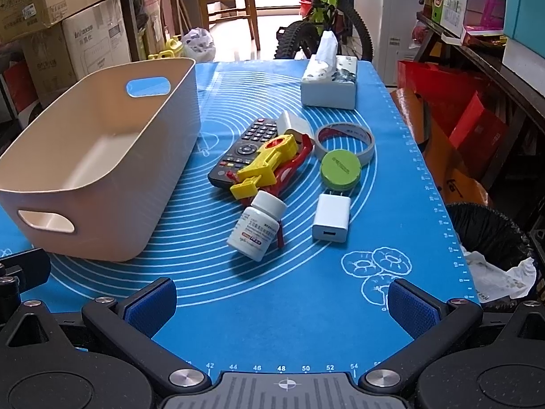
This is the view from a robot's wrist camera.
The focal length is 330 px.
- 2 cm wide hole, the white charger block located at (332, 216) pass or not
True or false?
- false
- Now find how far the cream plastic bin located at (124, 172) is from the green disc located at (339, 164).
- approx. 0.240 m
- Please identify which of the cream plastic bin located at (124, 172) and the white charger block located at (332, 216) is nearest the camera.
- the cream plastic bin
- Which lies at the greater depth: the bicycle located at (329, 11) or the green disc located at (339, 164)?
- the bicycle
